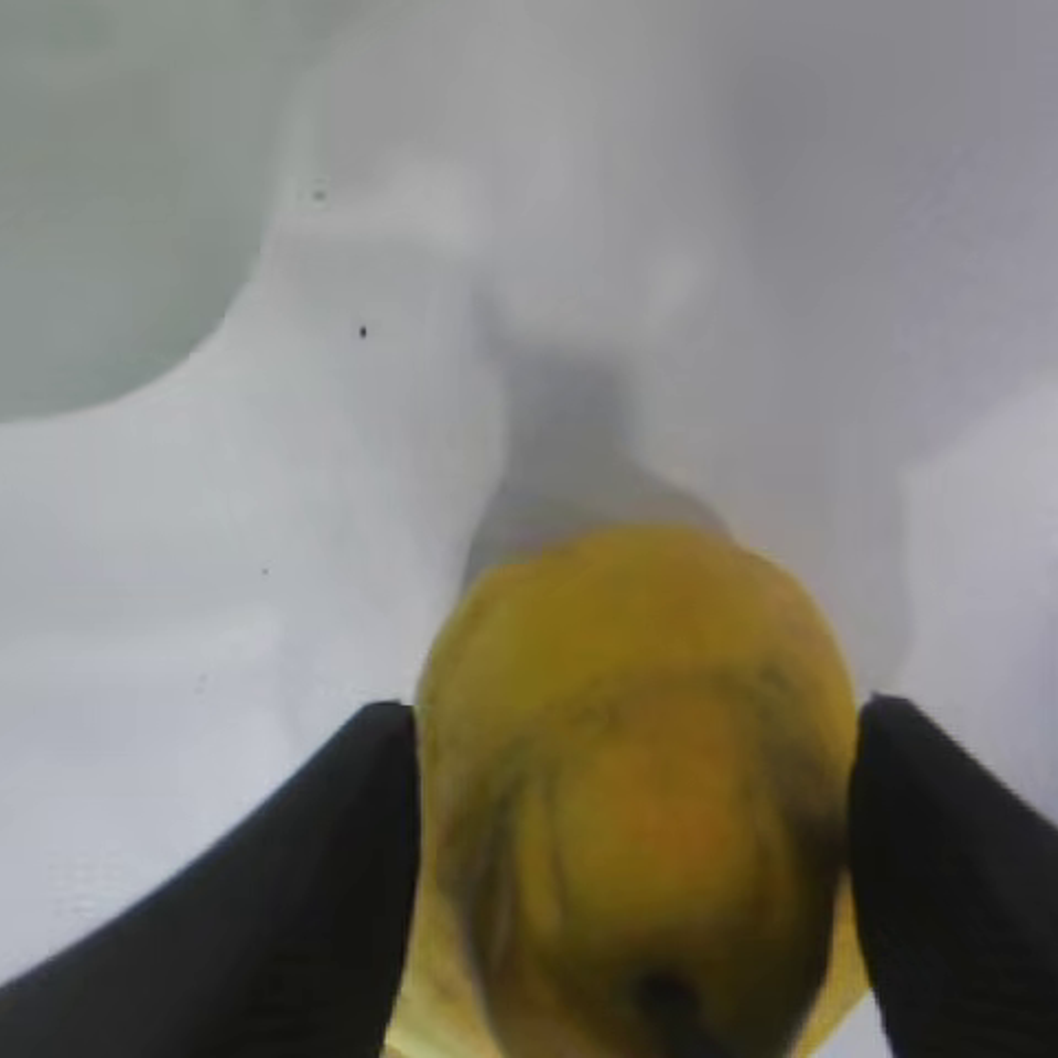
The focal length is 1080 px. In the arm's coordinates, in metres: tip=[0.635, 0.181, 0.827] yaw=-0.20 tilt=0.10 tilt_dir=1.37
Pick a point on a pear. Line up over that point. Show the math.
Pear: pixel (635, 796)
Going straight down, the gripper lands at: (634, 779)
Gap right in the picture: about -0.001 m
Gap up in the picture: about 0.008 m
Picture right, in the arm's axes = (cos(yaw), sin(yaw)) = (cos(-0.20), sin(-0.20)) = (0.980, -0.199)
Picture up, in the arm's axes = (-sin(yaw), cos(yaw)) = (0.199, 0.980)
Move = gap right * picture right + gap up * picture up = -0.001 * (0.980, -0.199) + 0.008 * (0.199, 0.980) = (0.001, 0.008) m
Goal = tip + move = (0.635, 0.181) + (0.001, 0.008) = (0.636, 0.189) m
Distance to move = sqrt(0.001^2 + 0.008^2) = 0.008 m
Lined up before moving (within 0.02 m)? 0.008 < 0.02, so yes
